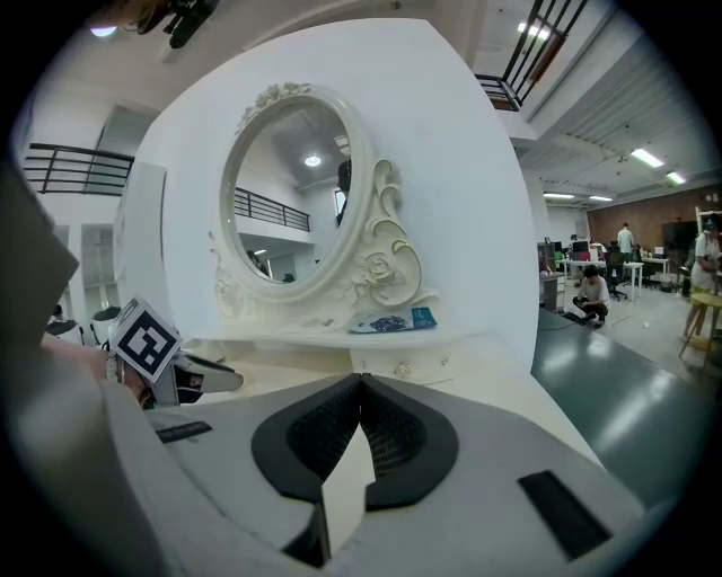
Input: depth from camera for the point at x=320, y=344
Use a full sentence.
Output: In camera coordinates, the point at x=320, y=344 has a depth of 27.4 centimeters.
Input: depth from camera for the point at x=327, y=142
Use a full sentence.
Output: In camera coordinates, the point at x=327, y=142 has a depth of 36.8 centimeters.
Input: depth from camera for the point at x=448, y=246
Use a full sentence.
Output: In camera coordinates, the point at x=448, y=246 has a depth of 34.0 centimeters.
Input: depth from camera for the point at x=301, y=376
Use a full sentence.
Output: In camera coordinates, the point at x=301, y=376 has a depth of 31.2 centimeters.
Input: depth from camera for the point at x=230, y=253
Use a full sentence.
Output: In camera coordinates, the point at x=230, y=253 has a depth of 44.8 centimeters.
Input: depth from camera for the point at x=433, y=277
Use a full sentence.
Output: In camera coordinates, the point at x=433, y=277 has a depth of 34.2 centimeters.
Input: does the point at x=222, y=197 exceed 26 centimeters in distance from the camera
(yes/no)
Output: yes
